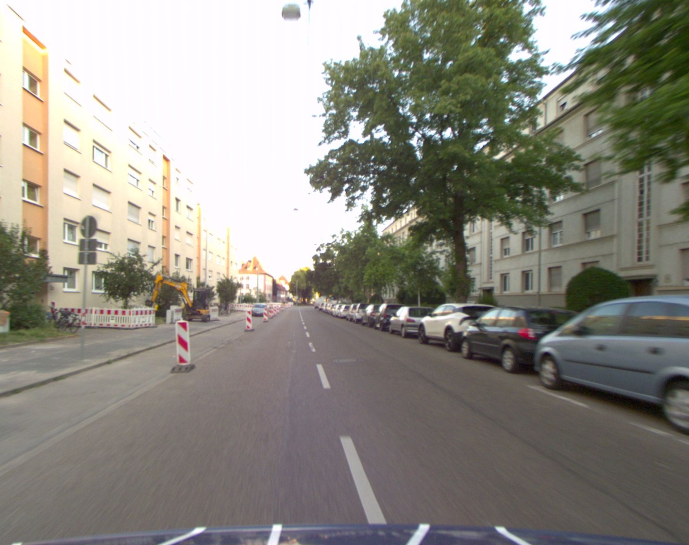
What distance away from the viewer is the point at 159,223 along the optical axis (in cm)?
3612

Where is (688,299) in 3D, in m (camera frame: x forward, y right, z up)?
(22.13, 14.98, -1.37)

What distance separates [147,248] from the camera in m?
33.6

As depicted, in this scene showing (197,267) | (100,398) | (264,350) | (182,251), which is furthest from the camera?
(197,267)

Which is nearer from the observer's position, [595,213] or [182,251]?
[595,213]

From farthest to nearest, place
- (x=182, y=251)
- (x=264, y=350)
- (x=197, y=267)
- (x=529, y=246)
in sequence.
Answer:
1. (x=197, y=267)
2. (x=182, y=251)
3. (x=529, y=246)
4. (x=264, y=350)

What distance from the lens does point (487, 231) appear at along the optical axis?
43.8 m

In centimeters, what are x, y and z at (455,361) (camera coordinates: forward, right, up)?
(1281, 297, -255)

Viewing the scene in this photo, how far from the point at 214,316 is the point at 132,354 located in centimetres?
2086

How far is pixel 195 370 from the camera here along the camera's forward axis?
34.5ft

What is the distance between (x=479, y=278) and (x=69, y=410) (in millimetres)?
41894

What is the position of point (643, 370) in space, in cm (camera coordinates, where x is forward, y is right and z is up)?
(599, 361, -125)

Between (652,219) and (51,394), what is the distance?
2757 centimetres

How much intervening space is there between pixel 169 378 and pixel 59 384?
2.28 metres

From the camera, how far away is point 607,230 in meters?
27.5

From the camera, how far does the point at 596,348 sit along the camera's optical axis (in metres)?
7.06

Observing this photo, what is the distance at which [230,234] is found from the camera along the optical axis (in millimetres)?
76768

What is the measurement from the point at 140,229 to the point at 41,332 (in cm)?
1817

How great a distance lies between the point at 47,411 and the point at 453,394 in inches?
270

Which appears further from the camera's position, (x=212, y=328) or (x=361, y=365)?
(x=212, y=328)

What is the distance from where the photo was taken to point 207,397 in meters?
7.46

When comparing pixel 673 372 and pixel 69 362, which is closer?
pixel 673 372

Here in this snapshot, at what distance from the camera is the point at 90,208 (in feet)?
81.8
